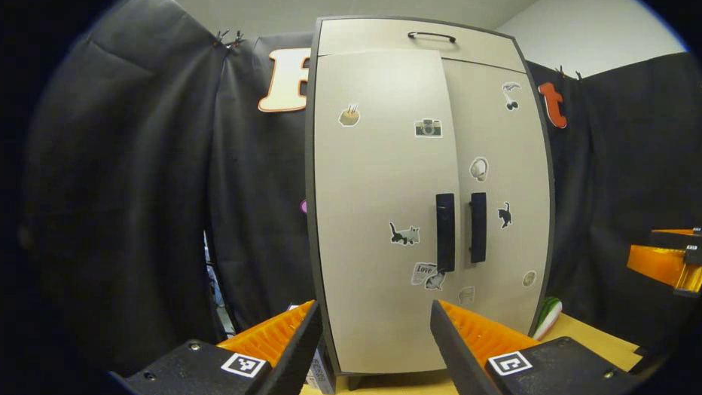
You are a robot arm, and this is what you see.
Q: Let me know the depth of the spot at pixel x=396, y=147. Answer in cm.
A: About 39.2 centimetres from the camera.
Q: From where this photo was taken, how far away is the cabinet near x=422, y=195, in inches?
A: The cabinet near x=422, y=195 sits about 15.3 inches away.
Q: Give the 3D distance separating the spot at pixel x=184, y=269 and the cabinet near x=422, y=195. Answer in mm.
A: Around 680 millimetres, point to point.
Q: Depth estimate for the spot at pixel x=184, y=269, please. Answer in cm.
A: I'd say 55.3 centimetres.
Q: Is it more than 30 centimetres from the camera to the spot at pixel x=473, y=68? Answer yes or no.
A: yes
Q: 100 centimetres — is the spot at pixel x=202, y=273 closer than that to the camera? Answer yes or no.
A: yes
